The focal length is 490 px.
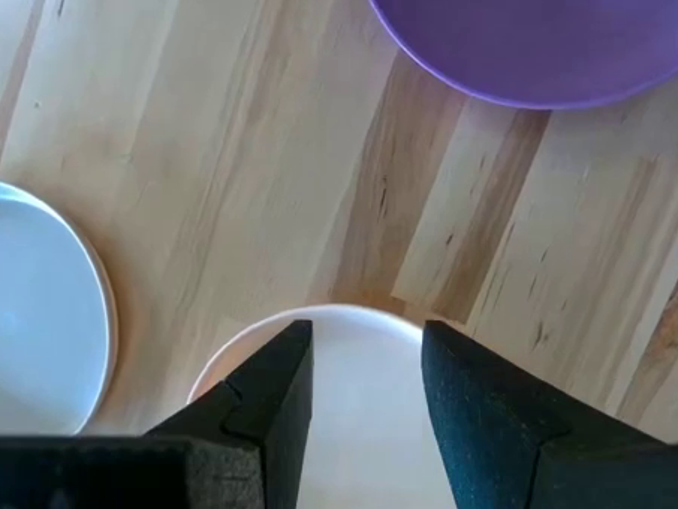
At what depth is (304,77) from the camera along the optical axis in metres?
0.276

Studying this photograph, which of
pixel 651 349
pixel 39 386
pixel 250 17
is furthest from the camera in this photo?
pixel 39 386

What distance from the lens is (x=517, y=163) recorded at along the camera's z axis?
25.8cm

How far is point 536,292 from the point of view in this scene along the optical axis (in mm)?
259

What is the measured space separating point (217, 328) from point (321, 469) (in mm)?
103

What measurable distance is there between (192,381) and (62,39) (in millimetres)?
229

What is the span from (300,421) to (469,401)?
29mm

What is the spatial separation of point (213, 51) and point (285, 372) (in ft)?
0.842

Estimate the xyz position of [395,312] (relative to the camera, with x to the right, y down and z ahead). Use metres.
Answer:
(0.032, 0.032, 0.272)

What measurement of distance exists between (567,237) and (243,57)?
0.207 meters

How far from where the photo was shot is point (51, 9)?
0.985 ft

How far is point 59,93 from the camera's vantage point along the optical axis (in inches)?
11.88

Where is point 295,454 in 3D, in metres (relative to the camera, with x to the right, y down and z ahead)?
(-0.007, 0.034, 0.081)

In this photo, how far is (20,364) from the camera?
1.032ft

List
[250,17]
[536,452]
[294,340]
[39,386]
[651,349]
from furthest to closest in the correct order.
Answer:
[39,386] → [250,17] → [651,349] → [294,340] → [536,452]

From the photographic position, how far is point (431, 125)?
0.869ft

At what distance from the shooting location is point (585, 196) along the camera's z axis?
253mm

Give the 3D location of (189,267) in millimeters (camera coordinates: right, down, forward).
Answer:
(-91, 8, 292)

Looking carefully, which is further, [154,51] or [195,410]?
[154,51]

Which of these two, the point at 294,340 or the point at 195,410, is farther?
the point at 294,340

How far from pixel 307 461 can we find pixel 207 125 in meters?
0.208

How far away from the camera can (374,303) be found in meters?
0.274

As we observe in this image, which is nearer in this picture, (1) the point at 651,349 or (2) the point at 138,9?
(1) the point at 651,349
